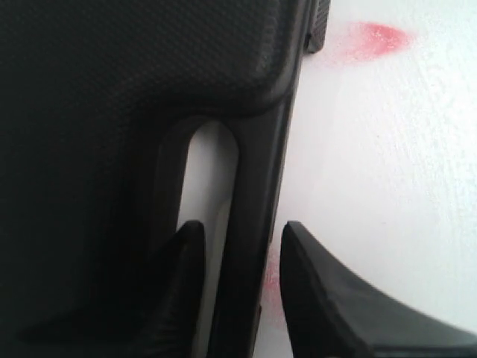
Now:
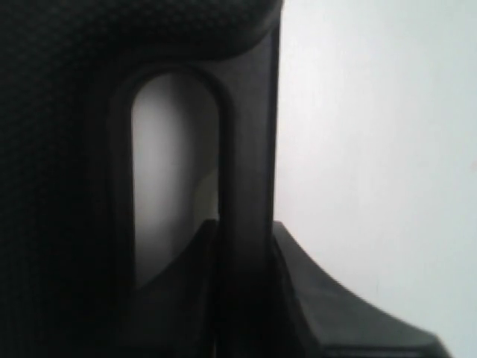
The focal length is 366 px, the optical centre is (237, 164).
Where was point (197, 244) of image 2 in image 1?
on the gripper
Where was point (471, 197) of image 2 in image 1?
out of view
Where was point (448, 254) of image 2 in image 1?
out of view
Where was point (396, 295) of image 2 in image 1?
out of view
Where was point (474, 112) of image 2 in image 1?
out of view
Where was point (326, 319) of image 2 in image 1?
on the gripper
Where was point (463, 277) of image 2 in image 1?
out of view
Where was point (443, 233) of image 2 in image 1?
out of view
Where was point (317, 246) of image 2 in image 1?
out of view
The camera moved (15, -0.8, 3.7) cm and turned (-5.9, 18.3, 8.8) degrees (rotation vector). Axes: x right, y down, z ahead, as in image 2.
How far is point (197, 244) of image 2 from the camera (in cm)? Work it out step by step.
Same point in image 1: it moves with the camera, so can't triangulate
Depth by eye ≈ 9.7 cm
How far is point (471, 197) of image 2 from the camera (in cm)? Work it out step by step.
Same point in image 1: out of view, so can't triangulate
Depth by eye ≈ 15.4 cm
